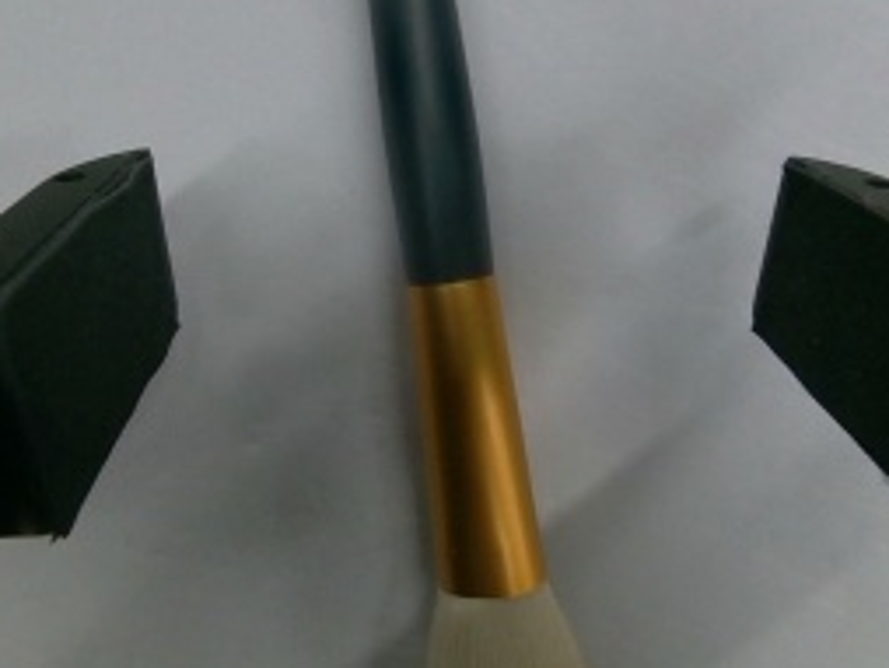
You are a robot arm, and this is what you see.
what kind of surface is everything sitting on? it's lying on a plain, pale grey or white surface.
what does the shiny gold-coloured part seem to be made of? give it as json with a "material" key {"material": "metal"}
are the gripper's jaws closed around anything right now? no, the jaws are open with a gap on both sides of the object between them.
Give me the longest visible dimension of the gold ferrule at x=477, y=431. ~4.6 centimetres
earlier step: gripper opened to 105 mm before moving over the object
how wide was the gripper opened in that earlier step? 105 mm
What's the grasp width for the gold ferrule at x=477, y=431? ~1.4 centimetres
